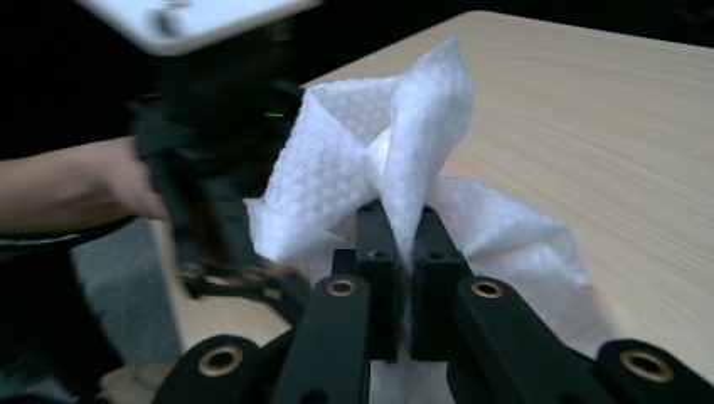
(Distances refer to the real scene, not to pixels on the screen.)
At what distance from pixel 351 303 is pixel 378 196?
4.3 cm

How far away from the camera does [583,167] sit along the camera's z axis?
30.7 cm

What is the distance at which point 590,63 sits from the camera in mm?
431

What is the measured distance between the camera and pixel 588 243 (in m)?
0.253

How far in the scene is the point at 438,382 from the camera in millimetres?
82

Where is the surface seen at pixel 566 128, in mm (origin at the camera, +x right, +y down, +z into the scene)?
(202, -70, 350)

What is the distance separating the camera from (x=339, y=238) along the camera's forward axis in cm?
9.9

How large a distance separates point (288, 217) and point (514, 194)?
9.96 inches

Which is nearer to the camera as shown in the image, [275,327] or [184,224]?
[184,224]

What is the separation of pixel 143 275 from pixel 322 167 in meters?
1.371

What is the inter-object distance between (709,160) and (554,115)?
125 millimetres

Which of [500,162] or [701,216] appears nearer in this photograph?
[701,216]

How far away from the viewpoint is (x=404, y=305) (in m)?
0.084

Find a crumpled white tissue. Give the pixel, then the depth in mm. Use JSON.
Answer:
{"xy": [371, 159], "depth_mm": 97}

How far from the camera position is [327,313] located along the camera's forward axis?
0.061 metres

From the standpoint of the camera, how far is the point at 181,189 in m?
0.167

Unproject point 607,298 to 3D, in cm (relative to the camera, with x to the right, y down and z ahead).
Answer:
(15.3, 5.9, 22.2)

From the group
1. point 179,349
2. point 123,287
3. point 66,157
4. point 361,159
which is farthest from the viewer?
point 123,287
